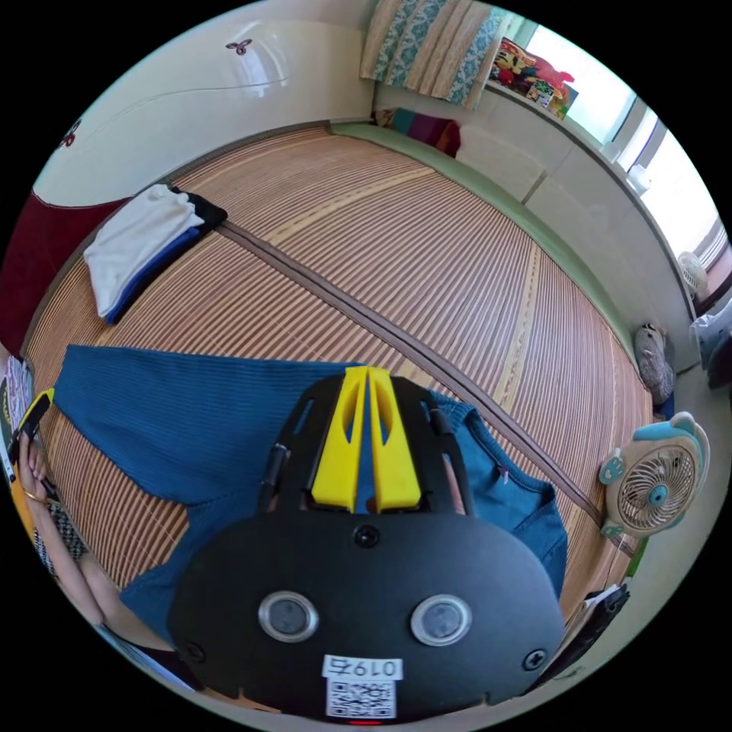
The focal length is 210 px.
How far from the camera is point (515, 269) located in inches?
19.88

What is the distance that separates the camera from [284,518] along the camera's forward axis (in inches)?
1.88

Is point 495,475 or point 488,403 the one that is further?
point 488,403

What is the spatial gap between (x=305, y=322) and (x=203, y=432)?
0.21 m

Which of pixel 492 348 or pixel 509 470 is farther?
pixel 492 348

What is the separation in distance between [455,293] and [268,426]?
1.353ft

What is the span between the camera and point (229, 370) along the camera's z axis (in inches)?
9.85

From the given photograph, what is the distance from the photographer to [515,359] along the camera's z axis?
0.39 m

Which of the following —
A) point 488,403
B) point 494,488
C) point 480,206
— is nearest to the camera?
point 494,488

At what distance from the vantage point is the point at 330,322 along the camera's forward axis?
0.32 metres

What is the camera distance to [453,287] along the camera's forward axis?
41.0cm

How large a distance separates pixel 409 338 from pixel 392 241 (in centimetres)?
24.3

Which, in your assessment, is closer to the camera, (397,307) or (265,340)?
(265,340)

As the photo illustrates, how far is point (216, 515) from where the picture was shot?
7.49 inches

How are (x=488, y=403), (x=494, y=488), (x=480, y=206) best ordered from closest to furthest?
(x=494, y=488) → (x=488, y=403) → (x=480, y=206)

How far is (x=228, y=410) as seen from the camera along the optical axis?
237 millimetres

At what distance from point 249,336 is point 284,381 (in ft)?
0.32

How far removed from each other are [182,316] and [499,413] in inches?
22.76

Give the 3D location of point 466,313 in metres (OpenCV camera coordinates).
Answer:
(0.193, -0.119, 0.395)

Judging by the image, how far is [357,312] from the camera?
34.2 centimetres

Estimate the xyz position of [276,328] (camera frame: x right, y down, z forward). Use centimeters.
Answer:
(-14.1, -6.7, 30.0)

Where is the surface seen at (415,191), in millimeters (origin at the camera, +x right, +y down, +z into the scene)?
(141, -563, 517)

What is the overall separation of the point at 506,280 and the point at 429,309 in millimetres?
300
